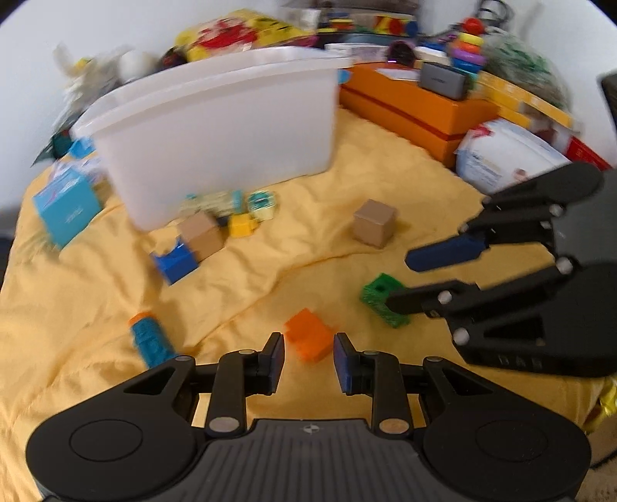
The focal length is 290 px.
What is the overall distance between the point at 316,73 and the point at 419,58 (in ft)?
1.153

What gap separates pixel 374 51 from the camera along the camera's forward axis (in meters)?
0.412

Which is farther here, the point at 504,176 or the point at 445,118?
the point at 445,118

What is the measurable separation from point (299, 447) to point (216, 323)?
160mm

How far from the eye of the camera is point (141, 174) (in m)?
0.221

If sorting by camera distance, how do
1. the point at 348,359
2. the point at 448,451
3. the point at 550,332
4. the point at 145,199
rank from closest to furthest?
the point at 448,451
the point at 550,332
the point at 348,359
the point at 145,199

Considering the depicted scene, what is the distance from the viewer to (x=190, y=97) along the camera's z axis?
0.622ft

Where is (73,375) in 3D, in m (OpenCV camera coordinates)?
(-0.189, 0.082, 0.163)

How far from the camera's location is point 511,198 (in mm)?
136

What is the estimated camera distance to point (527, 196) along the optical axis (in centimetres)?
12.5

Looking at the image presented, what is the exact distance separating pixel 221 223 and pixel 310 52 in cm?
23.7

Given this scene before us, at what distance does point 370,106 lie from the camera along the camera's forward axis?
16.35 inches

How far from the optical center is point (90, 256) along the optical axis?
0.801 ft

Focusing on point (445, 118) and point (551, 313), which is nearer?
point (551, 313)

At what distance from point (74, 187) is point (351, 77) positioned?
464 millimetres

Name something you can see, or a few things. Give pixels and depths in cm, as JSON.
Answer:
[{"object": "white bin", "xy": [216, 135], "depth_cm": 23.2}, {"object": "wipes pack", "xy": [505, 155], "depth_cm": 25.9}, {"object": "orange box", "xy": [417, 104], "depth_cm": 33.0}, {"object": "green brick", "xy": [378, 294], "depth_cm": 20.0}, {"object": "yellow cloth", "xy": [96, 309], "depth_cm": 20.7}, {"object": "orange brick", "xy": [311, 340], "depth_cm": 18.3}]

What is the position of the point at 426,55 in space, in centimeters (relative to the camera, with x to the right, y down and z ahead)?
(21.7, -39.9, 38.0)

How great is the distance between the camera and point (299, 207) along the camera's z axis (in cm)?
28.2
